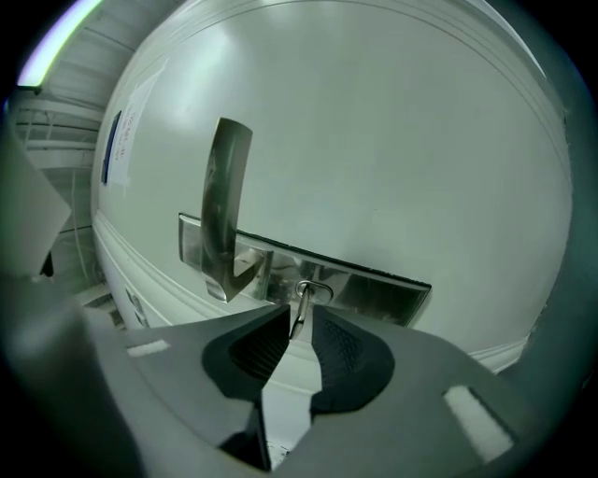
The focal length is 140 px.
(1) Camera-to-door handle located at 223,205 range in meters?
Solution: Roughly 0.077 m
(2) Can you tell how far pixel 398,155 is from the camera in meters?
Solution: Roughly 0.098 m
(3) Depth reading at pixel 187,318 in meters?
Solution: Roughly 0.185 m
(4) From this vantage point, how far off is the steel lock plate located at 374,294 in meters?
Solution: Roughly 0.123 m
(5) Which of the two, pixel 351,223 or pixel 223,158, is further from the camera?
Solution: Pixel 351,223
